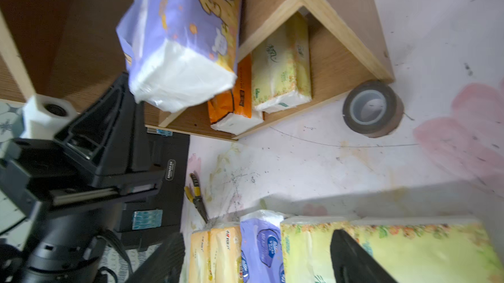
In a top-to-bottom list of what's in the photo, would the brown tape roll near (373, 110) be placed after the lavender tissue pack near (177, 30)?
yes
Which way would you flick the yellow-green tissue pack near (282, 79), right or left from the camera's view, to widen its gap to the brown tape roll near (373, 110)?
left
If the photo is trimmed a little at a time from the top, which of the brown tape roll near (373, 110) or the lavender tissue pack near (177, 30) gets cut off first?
the lavender tissue pack
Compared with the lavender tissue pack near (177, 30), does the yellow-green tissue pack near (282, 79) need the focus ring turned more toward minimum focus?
no
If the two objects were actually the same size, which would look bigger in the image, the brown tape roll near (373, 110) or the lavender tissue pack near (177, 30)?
the lavender tissue pack
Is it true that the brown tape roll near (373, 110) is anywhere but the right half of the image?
no
